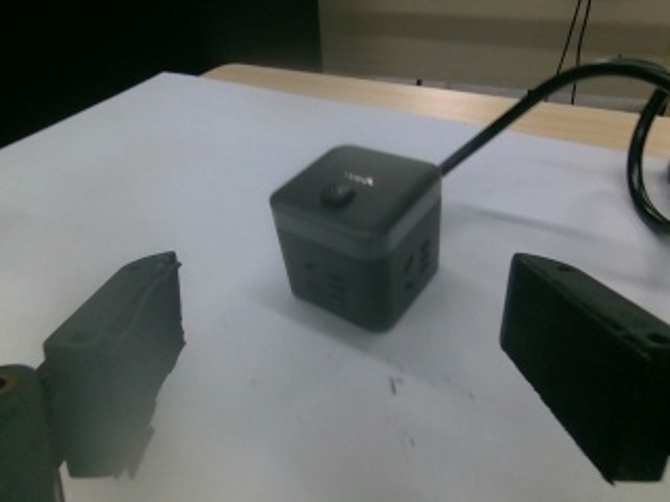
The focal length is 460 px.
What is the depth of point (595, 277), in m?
0.209
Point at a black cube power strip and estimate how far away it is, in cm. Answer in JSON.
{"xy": [354, 210], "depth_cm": 18.3}
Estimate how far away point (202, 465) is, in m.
0.171
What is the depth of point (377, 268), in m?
0.181
